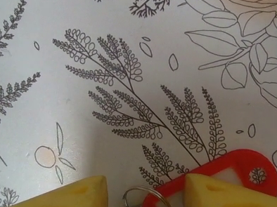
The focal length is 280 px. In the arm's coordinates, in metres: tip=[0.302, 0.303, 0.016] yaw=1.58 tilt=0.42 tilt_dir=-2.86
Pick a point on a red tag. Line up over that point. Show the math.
Red tag: pixel (247, 169)
Where the gripper would land: (147, 183)
Gap right in the picture ≈ 0.033 m
Gap up in the picture ≈ 0.007 m
Picture right, in the arm's axes = (cos(yaw), sin(yaw)) = (cos(1.58), sin(1.58)) = (-0.009, 1.000)
Picture up, in the arm's axes = (-sin(yaw), cos(yaw)) = (-1.000, -0.009)
Move = gap right * picture right + gap up * picture up = 0.033 * (-0.009, 1.000) + 0.007 * (-1.000, -0.009) = (-0.007, 0.033) m
Target = tip + move = (0.302, 0.303) + (-0.007, 0.033) = (0.295, 0.336) m
Distance to move = sqrt((-0.007)^2 + 0.033^2) = 0.034 m
Lined up before moving (within 0.02 m)? 0.034 >= 0.02, so no
